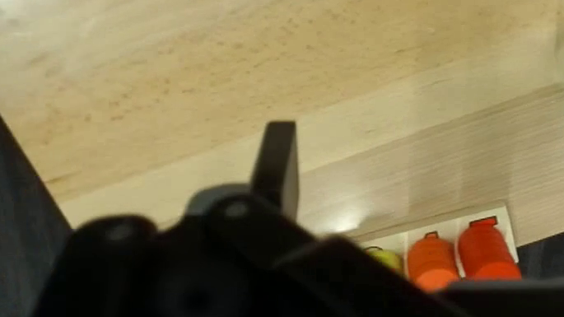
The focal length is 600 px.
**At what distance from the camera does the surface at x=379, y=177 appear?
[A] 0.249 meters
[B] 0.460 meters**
B

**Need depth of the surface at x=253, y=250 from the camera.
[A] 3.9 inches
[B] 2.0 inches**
A

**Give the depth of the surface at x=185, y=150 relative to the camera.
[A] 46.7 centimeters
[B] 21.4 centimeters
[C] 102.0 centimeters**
A

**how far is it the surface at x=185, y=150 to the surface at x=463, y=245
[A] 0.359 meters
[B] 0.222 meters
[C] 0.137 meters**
B

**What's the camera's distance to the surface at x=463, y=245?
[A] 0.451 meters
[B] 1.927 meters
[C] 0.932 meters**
A

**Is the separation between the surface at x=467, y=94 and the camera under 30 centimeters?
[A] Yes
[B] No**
B

